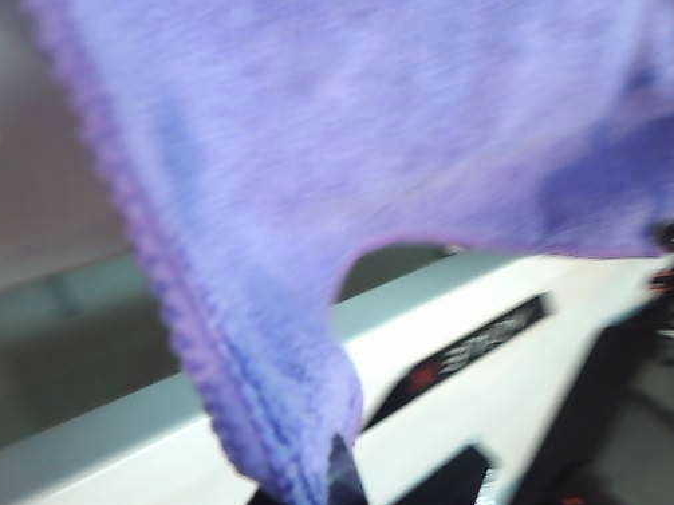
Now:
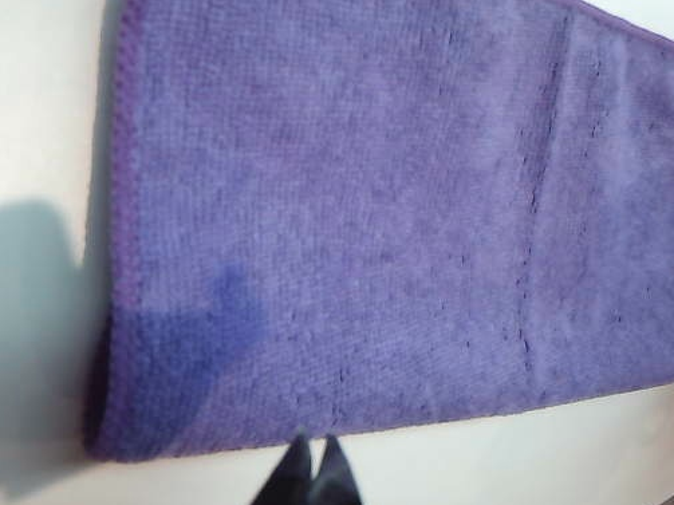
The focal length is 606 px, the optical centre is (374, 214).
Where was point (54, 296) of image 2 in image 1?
out of view
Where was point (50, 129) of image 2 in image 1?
out of view
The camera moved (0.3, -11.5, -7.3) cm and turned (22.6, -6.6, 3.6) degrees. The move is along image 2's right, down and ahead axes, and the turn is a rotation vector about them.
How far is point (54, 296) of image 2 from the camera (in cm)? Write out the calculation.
Match in image 1: out of view, so can't triangulate
Depth ≈ 13.3 cm
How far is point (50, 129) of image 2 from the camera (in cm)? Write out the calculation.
Match in image 1: out of view, so can't triangulate
Depth ≈ 12.7 cm
